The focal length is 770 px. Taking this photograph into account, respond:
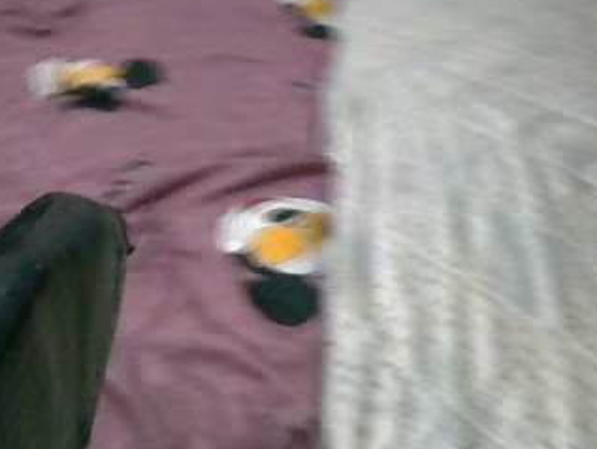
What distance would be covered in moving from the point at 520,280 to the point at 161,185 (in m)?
0.29

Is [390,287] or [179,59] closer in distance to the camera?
[390,287]

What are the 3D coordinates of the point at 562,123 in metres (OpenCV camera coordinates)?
(0.268, -0.102, 0.770)

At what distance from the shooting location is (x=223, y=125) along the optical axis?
2.311 ft

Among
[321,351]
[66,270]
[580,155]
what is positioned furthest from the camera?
[580,155]

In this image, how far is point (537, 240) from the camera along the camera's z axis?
61.8 cm

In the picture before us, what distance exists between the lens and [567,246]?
61.2 centimetres

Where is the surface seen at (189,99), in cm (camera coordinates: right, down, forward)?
(-10.7, -12.3, 75.3)

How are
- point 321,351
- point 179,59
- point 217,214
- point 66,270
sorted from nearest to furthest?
point 66,270 → point 321,351 → point 217,214 → point 179,59

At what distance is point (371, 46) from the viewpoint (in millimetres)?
917

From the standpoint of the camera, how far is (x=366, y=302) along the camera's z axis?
1.827 ft

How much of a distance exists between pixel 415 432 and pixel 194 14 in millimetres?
616

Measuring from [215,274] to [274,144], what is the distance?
17.5 centimetres

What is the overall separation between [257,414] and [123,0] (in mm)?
674

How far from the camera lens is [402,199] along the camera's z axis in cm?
66.2

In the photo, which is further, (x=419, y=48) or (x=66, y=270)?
(x=419, y=48)

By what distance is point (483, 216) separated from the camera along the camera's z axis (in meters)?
0.64

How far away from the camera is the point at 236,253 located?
1.836ft

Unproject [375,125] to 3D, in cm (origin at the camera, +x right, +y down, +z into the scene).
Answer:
(7.7, -9.8, 76.0)

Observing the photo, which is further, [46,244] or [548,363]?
[548,363]

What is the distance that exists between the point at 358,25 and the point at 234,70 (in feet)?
0.76

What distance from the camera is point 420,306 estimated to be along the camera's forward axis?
1.817 feet

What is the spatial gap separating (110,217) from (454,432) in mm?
407
